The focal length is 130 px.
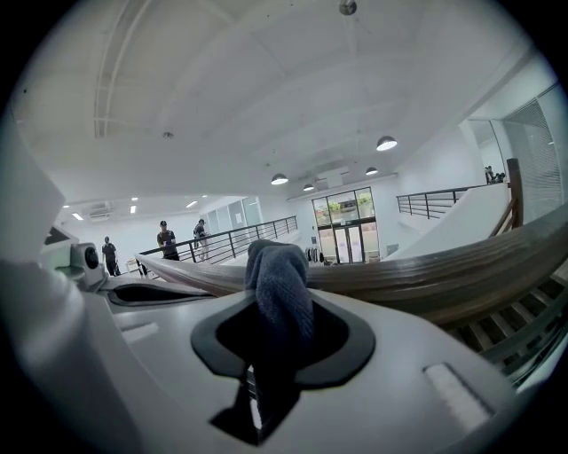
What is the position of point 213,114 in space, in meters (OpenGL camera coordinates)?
(-1.592, 2.318, -2.194)

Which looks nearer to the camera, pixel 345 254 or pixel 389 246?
pixel 389 246

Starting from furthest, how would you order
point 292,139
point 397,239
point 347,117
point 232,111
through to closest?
1. point 397,239
2. point 292,139
3. point 347,117
4. point 232,111

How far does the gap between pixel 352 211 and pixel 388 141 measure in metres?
5.144

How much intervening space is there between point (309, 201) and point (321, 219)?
4.316 ft

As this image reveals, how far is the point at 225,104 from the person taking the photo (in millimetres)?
2054

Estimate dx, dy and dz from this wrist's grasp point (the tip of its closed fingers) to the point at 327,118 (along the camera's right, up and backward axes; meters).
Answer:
(1.123, 2.879, -2.902)

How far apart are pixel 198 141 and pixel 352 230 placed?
7943 millimetres

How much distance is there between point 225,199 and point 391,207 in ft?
28.172

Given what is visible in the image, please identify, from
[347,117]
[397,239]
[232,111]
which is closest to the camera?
[232,111]

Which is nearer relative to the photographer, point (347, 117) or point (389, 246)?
point (347, 117)

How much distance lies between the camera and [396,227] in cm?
584.0

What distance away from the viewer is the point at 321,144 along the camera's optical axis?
4.189m

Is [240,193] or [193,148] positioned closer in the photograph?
[193,148]

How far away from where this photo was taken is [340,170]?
5.348m

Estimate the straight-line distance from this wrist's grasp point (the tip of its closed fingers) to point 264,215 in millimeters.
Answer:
5873

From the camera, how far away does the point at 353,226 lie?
7133 mm

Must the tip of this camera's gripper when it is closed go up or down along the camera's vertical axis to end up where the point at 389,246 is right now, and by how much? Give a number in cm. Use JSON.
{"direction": "down", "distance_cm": 126.6}

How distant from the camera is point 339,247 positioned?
761.2cm

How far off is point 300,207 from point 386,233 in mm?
5160

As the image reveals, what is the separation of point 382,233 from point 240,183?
23.976ft

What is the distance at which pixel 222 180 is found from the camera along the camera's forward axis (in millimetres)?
3683

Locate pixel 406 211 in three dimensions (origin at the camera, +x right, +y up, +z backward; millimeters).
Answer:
(5253, 447, -4653)

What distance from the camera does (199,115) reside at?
2058 millimetres

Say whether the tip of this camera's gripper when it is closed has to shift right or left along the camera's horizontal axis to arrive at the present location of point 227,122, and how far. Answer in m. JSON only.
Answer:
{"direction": "left", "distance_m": 1.400}

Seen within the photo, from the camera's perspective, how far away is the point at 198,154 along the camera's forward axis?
2926mm

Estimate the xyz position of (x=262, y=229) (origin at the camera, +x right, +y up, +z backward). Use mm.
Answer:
(-1017, -309, -5393)
